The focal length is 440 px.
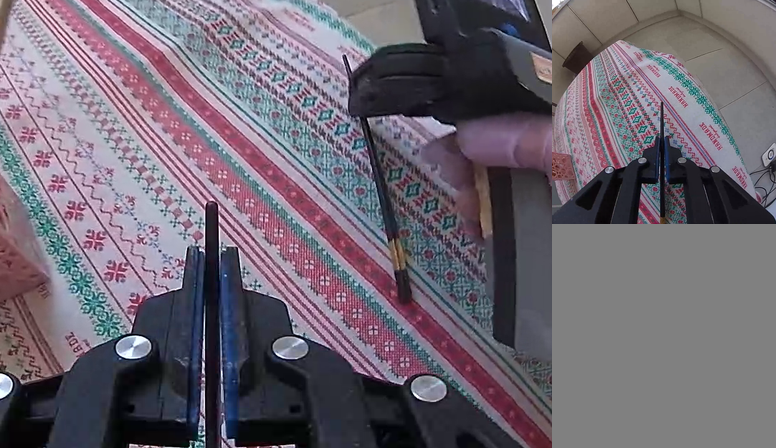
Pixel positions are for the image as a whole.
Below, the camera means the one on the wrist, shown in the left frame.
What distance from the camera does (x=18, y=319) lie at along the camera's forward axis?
9.97 inches

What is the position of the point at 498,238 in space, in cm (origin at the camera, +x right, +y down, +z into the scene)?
(9.9, 1.0, 17.9)

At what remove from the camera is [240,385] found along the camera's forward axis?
76 mm

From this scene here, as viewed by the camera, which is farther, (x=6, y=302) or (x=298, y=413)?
(x=6, y=302)

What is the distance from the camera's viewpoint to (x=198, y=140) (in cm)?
32.2

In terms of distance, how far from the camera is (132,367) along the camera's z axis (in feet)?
0.242

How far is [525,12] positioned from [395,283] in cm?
18.1

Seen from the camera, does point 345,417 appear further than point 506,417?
No

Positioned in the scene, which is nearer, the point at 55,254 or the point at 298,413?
the point at 298,413

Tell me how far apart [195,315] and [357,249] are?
0.213 meters

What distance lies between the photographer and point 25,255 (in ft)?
0.767

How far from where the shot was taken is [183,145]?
0.319m

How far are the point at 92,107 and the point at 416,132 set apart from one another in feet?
0.860

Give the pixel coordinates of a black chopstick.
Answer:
(212, 402)

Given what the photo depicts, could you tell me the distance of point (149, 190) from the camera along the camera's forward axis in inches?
11.89

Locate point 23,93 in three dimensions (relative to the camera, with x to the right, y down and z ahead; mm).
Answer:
(-218, -109, 324)

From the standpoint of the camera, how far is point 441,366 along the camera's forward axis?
25.7 cm

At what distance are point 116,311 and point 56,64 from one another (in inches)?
9.24
